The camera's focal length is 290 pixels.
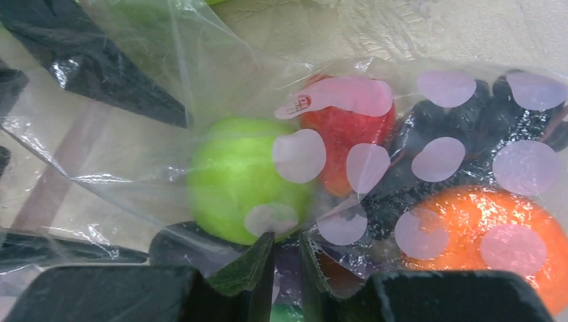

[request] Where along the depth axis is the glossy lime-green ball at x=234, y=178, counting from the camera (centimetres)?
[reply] 14.7
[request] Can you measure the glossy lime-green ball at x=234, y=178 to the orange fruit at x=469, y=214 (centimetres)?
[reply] 11.8
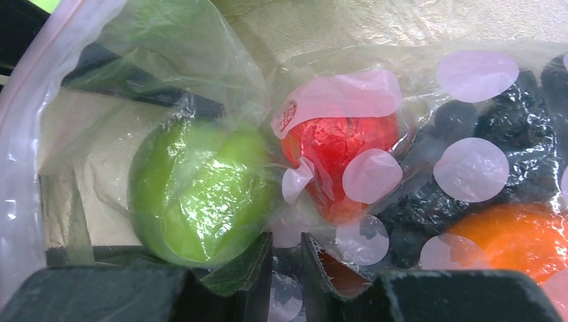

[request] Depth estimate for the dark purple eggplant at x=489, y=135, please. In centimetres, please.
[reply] 11.4
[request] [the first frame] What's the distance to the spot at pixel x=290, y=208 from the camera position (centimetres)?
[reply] 15.0
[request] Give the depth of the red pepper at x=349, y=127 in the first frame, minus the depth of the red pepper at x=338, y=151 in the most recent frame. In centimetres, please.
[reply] 2.5
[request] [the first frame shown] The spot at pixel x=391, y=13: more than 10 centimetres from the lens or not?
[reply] Yes.
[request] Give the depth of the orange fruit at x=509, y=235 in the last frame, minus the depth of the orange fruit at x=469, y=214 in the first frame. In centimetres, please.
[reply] -3.7
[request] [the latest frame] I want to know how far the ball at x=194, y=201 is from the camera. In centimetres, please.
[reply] 12.8
